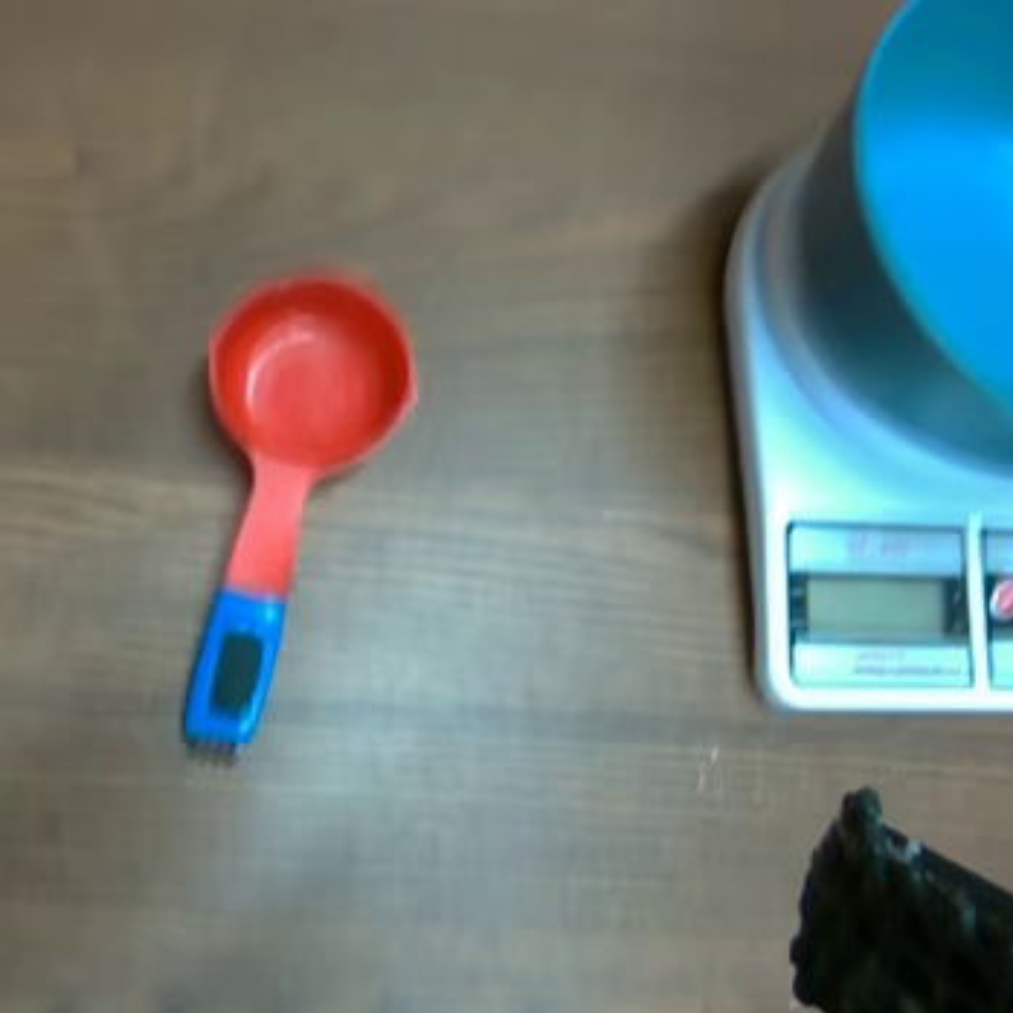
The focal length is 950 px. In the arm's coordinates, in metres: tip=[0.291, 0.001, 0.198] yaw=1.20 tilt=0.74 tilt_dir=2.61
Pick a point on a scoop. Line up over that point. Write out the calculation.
Scoop: pixel (271, 523)
Where the gripper would land: (274, 808)
Gap right in the image ≈ -0.005 m
Gap up in the image ≈ 0.085 m
Image right, in the arm's axes = (cos(yaw), sin(yaw)) = (cos(1.20), sin(1.20)) = (0.362, 0.932)
Image up, in the arm's axes = (-sin(yaw), cos(yaw)) = (-0.932, 0.362)
Move = gap right * image right + gap up * image up = -0.005 * (0.362, 0.932) + 0.085 * (-0.932, 0.362) = (-0.081, 0.026) m
New position = tip + move = (0.291, 0.001) + (-0.081, 0.026) = (0.210, 0.027) m
Length of the move = sqrt((-0.081)^2 + 0.026^2) = 0.085 m
Lined up before moving (within 0.02 m)? 0.085 >= 0.02, so no
